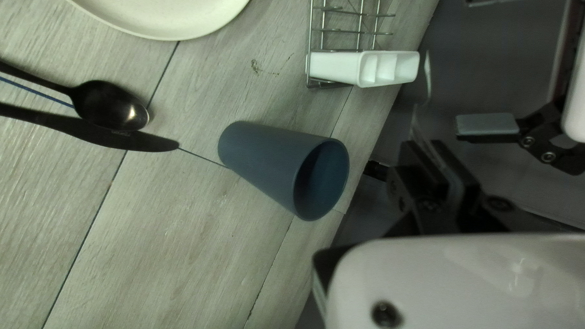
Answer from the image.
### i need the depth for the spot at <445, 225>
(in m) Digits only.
0.107

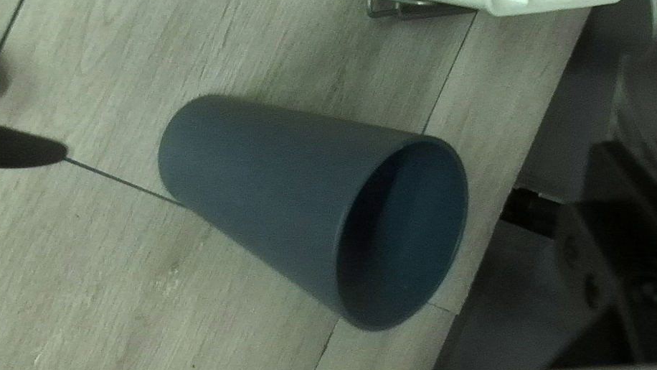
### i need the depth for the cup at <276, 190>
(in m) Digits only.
0.321

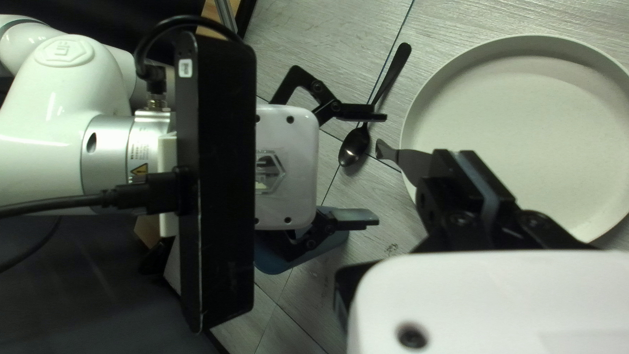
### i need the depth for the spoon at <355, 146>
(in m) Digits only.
0.530

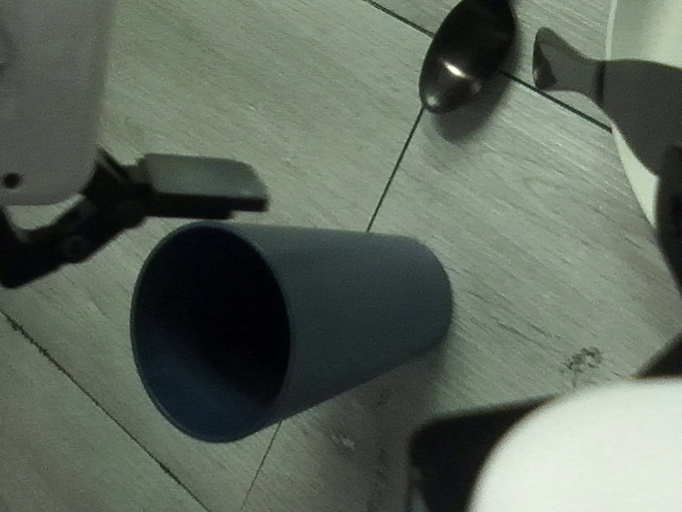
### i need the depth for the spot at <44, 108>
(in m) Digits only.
0.316

